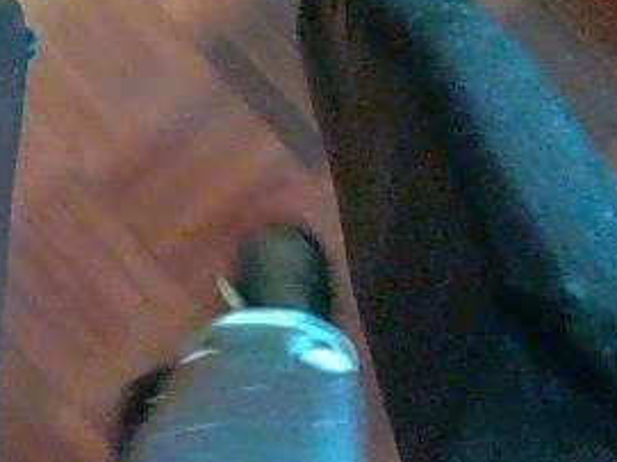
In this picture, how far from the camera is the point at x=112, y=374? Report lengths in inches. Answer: around 26.9 inches
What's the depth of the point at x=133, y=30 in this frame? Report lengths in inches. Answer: around 25.0 inches
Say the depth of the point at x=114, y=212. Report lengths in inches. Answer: around 26.0 inches
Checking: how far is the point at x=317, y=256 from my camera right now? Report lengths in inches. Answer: around 25.9 inches
